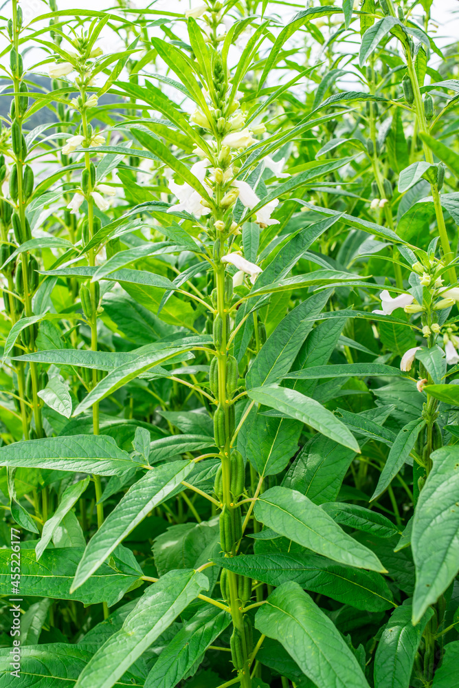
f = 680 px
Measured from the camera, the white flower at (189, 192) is 38.0 cm away.
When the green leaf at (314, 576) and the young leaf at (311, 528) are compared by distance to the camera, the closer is the young leaf.
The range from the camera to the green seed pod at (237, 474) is 37.8 cm.
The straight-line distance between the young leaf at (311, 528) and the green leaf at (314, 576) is 7.6 cm.
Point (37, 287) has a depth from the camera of 53.1 cm.
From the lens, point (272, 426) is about 42.8 cm away.
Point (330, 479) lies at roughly 41.2 cm from the camera.
